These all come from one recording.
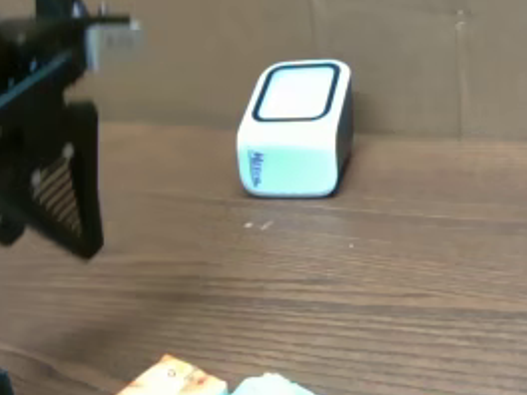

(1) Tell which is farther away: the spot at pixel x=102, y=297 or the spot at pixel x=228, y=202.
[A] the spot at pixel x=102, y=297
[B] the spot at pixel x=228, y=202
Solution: [B] the spot at pixel x=228, y=202
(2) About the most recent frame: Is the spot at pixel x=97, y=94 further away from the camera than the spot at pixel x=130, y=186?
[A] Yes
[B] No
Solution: [A] Yes
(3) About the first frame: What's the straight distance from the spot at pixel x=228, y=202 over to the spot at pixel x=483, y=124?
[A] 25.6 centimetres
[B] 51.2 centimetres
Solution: [A] 25.6 centimetres
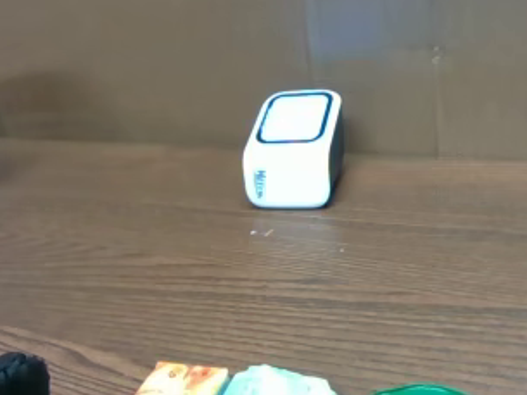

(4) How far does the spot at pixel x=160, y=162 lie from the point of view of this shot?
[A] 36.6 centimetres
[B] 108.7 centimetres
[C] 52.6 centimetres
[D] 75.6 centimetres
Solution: [D] 75.6 centimetres
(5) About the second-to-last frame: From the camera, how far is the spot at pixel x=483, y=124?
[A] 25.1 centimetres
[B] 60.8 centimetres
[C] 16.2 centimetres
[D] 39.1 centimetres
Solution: [B] 60.8 centimetres
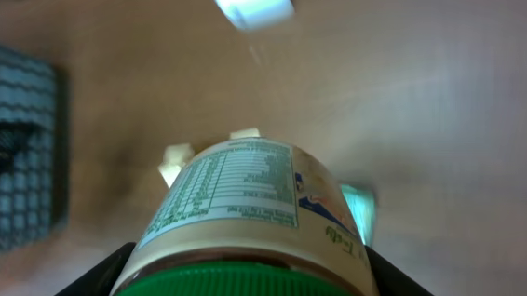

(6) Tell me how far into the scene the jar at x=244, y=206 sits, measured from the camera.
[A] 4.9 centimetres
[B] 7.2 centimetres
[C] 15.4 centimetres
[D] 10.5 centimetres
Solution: [B] 7.2 centimetres
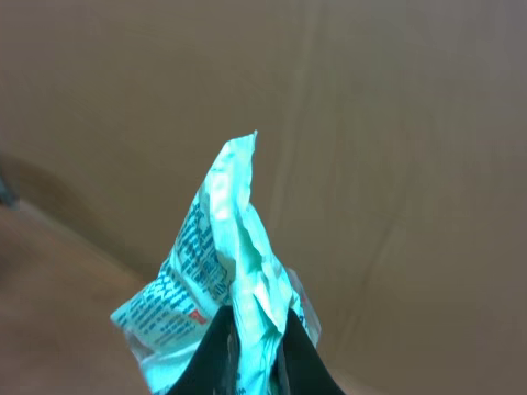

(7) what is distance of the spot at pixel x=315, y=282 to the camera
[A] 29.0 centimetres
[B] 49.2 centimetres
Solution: [B] 49.2 centimetres
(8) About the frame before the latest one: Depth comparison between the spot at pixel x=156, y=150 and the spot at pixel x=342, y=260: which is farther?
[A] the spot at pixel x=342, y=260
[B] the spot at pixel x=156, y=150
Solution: [B] the spot at pixel x=156, y=150
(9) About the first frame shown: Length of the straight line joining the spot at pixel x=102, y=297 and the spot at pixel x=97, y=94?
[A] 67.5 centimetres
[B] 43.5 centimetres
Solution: [B] 43.5 centimetres
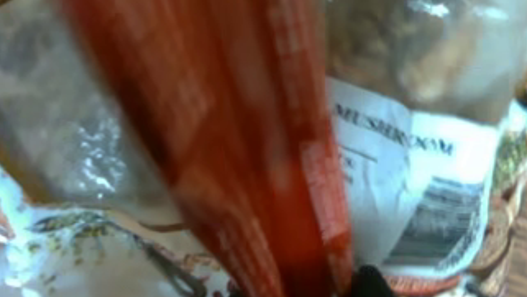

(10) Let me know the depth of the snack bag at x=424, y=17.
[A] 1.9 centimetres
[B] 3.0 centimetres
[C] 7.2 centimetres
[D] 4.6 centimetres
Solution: [C] 7.2 centimetres
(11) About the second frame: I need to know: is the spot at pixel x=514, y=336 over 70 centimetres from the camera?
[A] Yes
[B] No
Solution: [B] No
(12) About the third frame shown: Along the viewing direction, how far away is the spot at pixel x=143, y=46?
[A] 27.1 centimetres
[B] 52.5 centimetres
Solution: [B] 52.5 centimetres
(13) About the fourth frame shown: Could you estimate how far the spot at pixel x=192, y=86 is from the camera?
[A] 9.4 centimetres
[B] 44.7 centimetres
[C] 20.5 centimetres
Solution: [B] 44.7 centimetres
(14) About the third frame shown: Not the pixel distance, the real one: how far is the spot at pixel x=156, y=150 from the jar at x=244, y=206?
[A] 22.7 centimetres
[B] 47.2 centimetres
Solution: [B] 47.2 centimetres
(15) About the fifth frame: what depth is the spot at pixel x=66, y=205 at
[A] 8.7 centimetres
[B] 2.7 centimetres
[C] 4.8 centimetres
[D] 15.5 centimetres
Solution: [A] 8.7 centimetres
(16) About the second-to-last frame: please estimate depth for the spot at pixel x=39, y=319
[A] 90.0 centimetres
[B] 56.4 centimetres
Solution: [B] 56.4 centimetres
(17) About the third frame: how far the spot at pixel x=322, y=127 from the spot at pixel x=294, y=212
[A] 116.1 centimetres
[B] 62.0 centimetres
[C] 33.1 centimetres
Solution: [C] 33.1 centimetres
